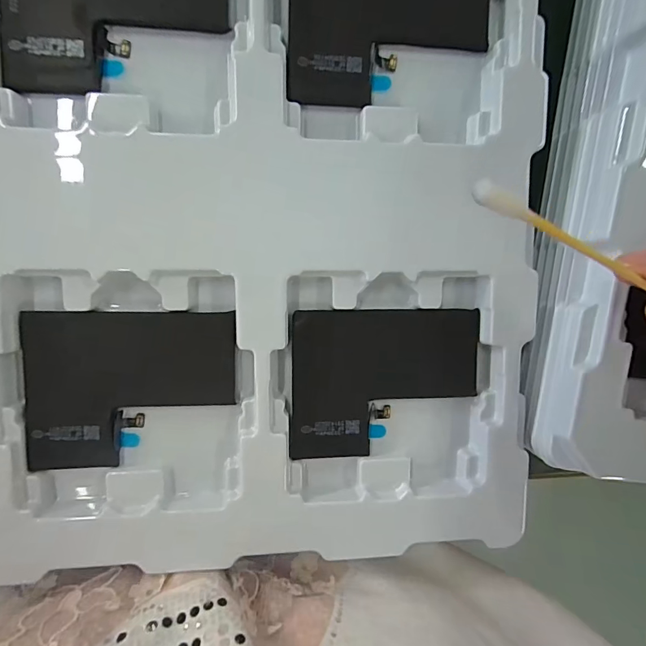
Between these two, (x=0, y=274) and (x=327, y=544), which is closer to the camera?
(x=0, y=274)

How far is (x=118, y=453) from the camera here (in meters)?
0.164

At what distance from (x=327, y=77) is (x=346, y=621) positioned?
0.203 meters

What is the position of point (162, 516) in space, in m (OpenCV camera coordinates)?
(-0.061, 0.074, 0.159)

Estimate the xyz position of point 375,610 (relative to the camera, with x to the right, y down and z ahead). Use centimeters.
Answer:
(2.0, 11.0, 15.9)

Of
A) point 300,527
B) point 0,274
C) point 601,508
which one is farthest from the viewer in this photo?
point 601,508

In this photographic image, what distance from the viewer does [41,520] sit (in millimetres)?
156

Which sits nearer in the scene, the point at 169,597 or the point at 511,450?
the point at 169,597

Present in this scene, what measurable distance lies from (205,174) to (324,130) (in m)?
0.050

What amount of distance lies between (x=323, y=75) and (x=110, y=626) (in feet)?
0.689

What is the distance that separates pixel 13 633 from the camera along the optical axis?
0.140m

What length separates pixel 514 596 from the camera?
0.609ft

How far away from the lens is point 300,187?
15.4 centimetres

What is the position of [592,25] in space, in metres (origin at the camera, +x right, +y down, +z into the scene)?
(0.109, -0.120, 0.168)

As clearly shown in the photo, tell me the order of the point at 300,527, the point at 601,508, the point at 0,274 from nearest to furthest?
the point at 0,274 < the point at 300,527 < the point at 601,508

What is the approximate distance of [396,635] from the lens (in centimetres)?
15.1

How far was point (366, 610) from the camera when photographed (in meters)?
0.158

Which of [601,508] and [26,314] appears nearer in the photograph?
[26,314]

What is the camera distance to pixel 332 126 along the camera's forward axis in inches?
6.40

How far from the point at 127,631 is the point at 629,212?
22.7 centimetres

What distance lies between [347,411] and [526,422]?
0.077 m

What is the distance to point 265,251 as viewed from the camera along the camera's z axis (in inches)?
6.06

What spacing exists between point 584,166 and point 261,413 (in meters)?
0.160
